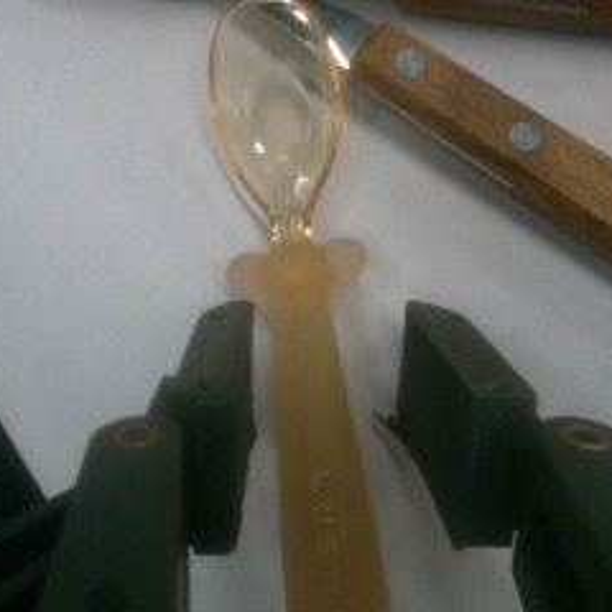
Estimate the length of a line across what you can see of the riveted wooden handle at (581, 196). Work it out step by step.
True size ~ 1.5 cm
Endpoints: (563, 228), (606, 156)
Apparent size = sqrt((606 - 563)**2 + (228 - 156)**2) = 84 px
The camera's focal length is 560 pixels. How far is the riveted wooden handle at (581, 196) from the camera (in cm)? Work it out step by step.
Depth = focal length * true size / apparent size = 560 * 1.5 / 84 = 10.0 cm
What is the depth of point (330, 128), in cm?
11.7
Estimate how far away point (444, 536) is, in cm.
10.8
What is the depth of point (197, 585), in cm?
11.1
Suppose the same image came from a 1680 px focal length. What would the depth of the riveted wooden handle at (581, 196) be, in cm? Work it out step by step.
Depth = focal length * true size / apparent size = 1680 * 1.5 / 84 = 30.0 cm
